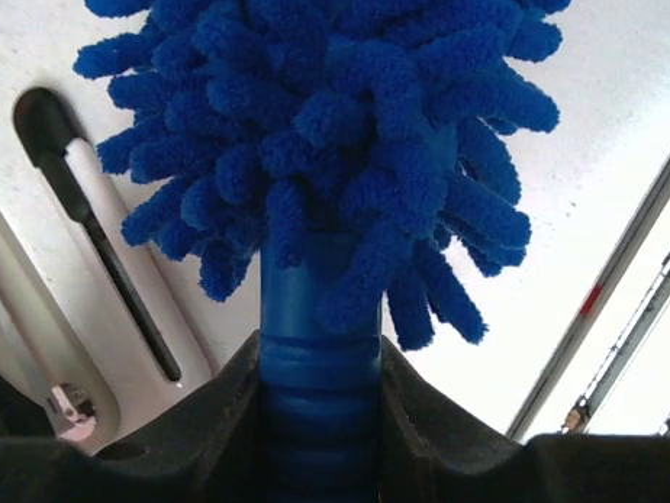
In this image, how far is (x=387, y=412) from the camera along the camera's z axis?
3.82 inches

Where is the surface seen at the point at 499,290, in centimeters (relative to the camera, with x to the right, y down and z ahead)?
(6.3, 1.5, 21.9)

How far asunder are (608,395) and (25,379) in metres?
0.234

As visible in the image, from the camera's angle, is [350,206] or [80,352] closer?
[350,206]

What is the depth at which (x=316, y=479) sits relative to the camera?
10.5cm

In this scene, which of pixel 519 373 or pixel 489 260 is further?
pixel 519 373

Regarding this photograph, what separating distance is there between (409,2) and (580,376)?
16.9 cm

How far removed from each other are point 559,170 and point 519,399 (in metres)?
0.089

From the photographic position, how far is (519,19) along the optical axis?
0.337 feet

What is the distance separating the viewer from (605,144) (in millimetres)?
206

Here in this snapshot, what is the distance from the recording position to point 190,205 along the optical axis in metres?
0.101

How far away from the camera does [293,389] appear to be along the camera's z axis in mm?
107

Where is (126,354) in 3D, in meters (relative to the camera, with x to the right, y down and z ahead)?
(-0.097, 0.048, 0.260)

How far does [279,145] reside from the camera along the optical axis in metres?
0.098

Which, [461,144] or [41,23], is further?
[41,23]

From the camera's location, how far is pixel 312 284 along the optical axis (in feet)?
0.351

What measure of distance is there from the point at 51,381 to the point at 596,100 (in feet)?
0.830
